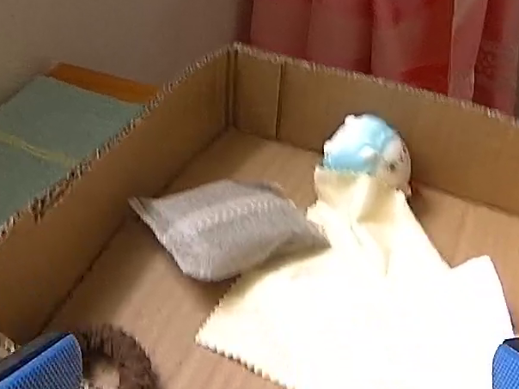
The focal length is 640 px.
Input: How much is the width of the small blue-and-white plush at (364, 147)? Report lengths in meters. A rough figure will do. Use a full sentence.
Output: Edge to edge, the small blue-and-white plush at (364, 147) spans 0.04 m.
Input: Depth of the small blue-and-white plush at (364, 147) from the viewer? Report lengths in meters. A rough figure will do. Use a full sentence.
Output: The depth of the small blue-and-white plush at (364, 147) is 0.34 m.
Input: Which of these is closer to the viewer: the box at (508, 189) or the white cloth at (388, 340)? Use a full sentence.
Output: Of the box at (508, 189) and the white cloth at (388, 340), the shallower in depth is the white cloth.
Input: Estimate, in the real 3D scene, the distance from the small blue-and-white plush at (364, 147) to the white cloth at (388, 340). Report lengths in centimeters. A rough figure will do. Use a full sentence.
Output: The vector from the small blue-and-white plush at (364, 147) to the white cloth at (388, 340) has a length of 11 cm.
